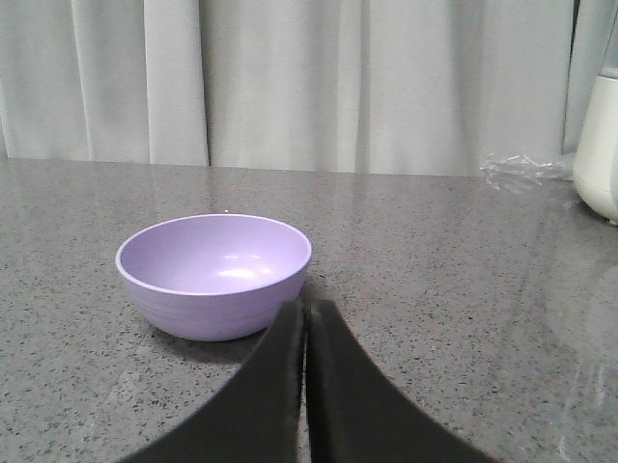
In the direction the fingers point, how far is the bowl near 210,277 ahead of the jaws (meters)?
~0.237 m
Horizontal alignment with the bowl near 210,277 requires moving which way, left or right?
Left
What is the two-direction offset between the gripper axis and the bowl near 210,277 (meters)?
Left: 0.074 m; down: 0.110 m
